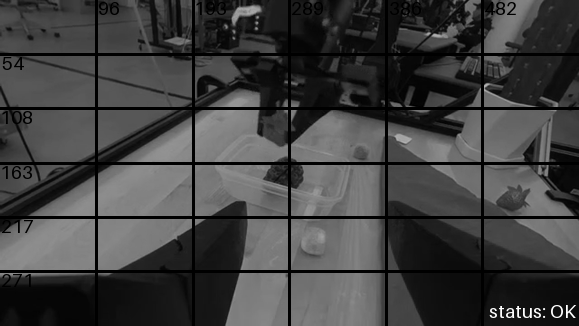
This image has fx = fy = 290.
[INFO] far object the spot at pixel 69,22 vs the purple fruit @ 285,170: spot at pixel 69,22
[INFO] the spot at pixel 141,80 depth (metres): 3.24
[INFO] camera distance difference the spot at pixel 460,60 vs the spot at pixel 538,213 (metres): 0.82
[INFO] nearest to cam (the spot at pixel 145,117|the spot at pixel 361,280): spot at pixel 361,280
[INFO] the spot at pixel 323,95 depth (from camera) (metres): 0.32
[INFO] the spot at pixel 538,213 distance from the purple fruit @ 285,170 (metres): 0.43
